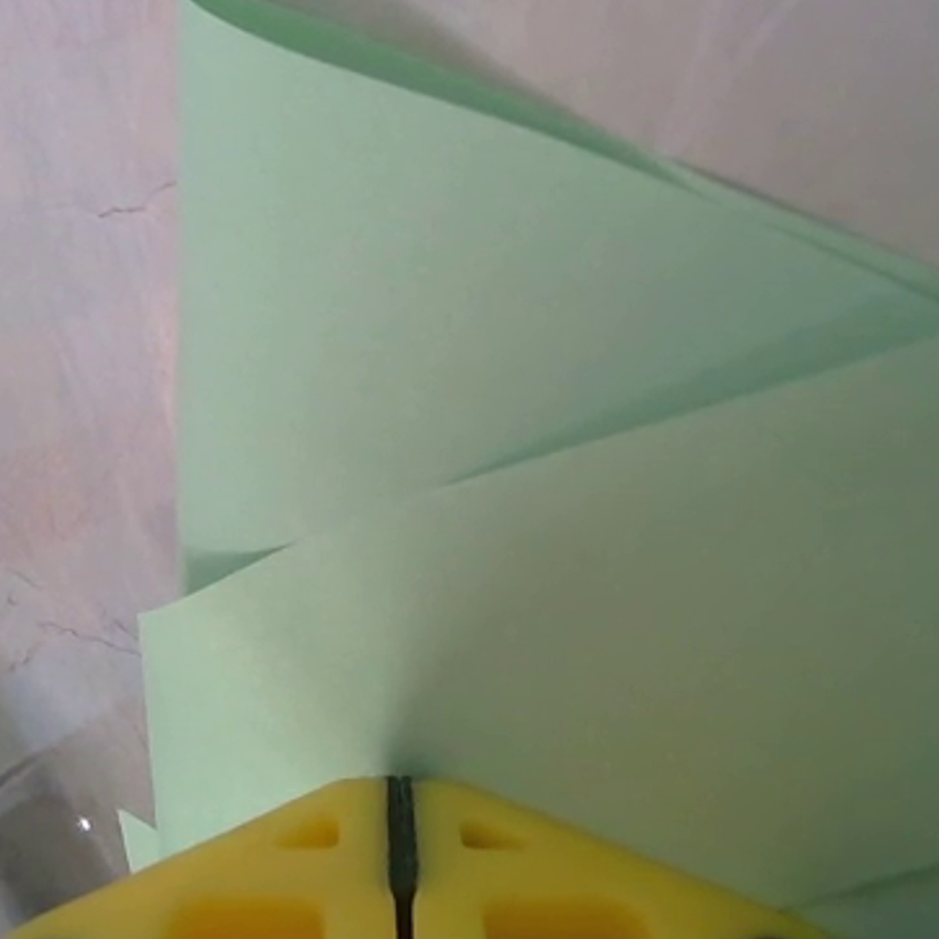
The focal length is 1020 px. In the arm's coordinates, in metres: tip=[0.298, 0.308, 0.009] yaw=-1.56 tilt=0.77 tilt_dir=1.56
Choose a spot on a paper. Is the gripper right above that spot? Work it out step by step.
Paper: pixel (883, 616)
Going straight down, the gripper lands at: (423, 822)
Offset right in the image ≈ 0.035 m
Offset up in the image ≈ 0.040 m
Image right, in the arm's axes = (cos(yaw), sin(yaw)) = (cos(-1.56), sin(-1.56)) = (0.011, -1.000)
Image up, in the arm's axes = (-sin(yaw), cos(yaw)) = (1.000, 0.011)
Move = offset right × image right + offset up × image up = 0.035 × (0.011, -1.000) + 0.040 × (1.000, 0.011) = (0.040, -0.035) m
New position = tip + move = (0.298, 0.308) + (0.040, -0.035) = (0.338, 0.273) m
Length of the move = √(0.040² + (-0.035)²) = 0.053 m
Lined up (within 0.02 m)? 0.053 ≥ 0.02, so no
